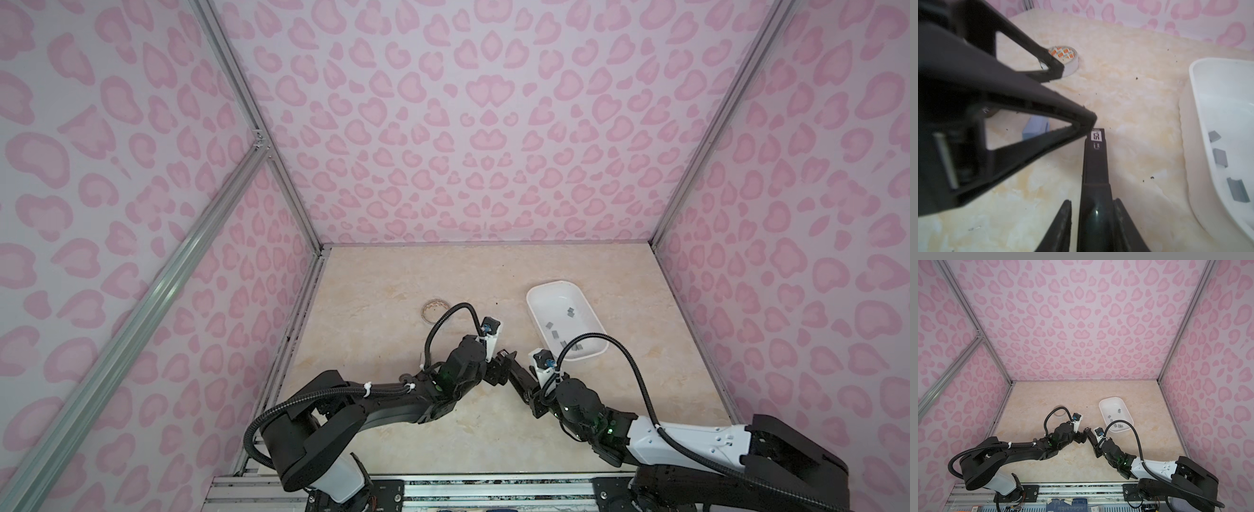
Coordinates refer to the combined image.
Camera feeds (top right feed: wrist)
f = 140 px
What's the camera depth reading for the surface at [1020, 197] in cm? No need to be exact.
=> Looks like 18 cm.
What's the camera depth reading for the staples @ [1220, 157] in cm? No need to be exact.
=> Looks like 18 cm.
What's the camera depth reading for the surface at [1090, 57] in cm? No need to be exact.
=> Looks like 36 cm.
